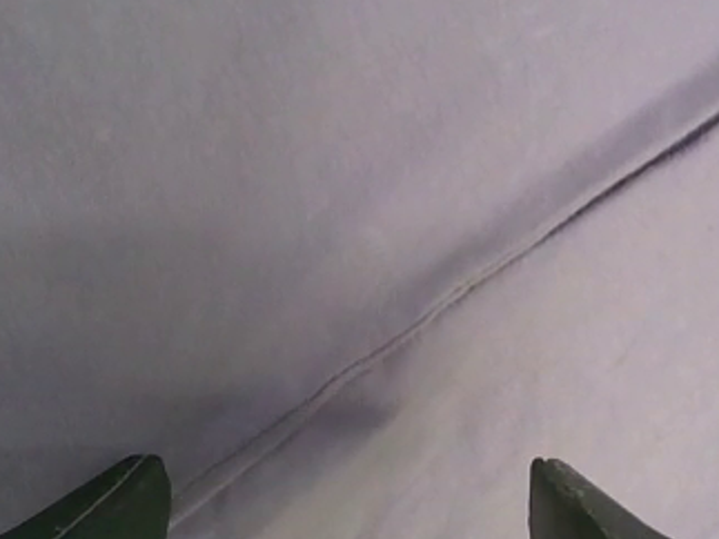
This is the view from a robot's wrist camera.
1. Along the viewing direction, how far away is the spot at pixel (114, 491) in cm? Reply in plain English.
I'd say 12.1 cm.
2. Tell me the distance from the viewpoint to the spot at pixel (323, 161). In cm, please. Reply in plain English.
14.9 cm.
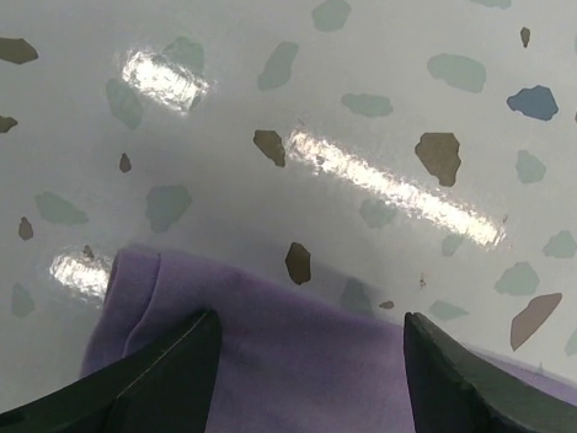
3. Along the viewing direction, how far away is the spot at pixel (567, 111) in cm? Reply in plain English.
I'd say 16.0 cm.
4. Tell me the distance from the viewpoint to the spot at pixel (126, 321). In cm, please. Reply in plain English.
14.9 cm.
